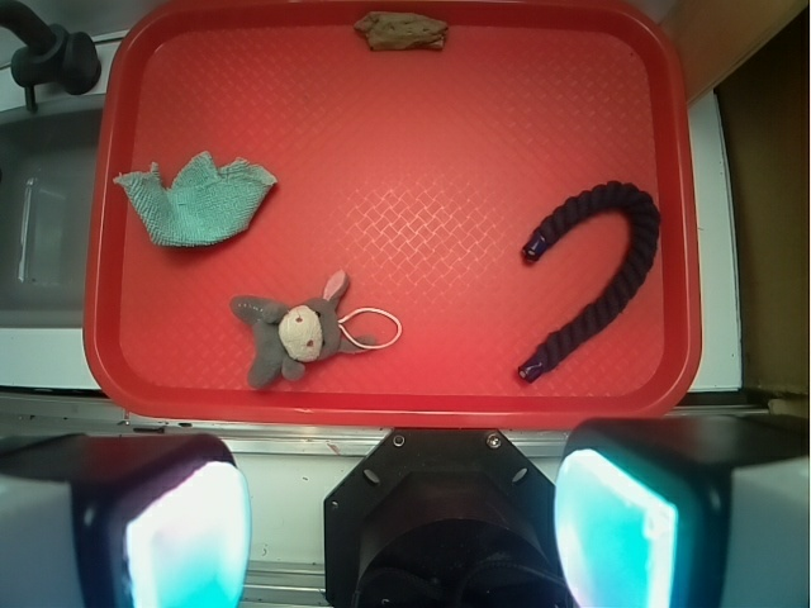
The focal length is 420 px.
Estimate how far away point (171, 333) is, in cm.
29.1
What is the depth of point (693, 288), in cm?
27.2
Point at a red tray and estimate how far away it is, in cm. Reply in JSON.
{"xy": [418, 165], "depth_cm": 29.7}
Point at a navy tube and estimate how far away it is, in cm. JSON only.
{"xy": [643, 242], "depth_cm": 28.2}
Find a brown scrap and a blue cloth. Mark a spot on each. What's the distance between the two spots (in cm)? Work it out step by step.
Brown scrap: at (399, 32), depth ≈ 29.7 cm
Blue cloth: at (195, 200), depth ≈ 28.0 cm
Gap across the image ≈ 19.0 cm
Depth gap = 29.7 - 28.0 = 1.7 cm
Total distance = √(gap across the image² + depth gap²) = √(19.0² + 1.7²) = 19.1 cm
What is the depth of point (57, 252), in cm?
30.2
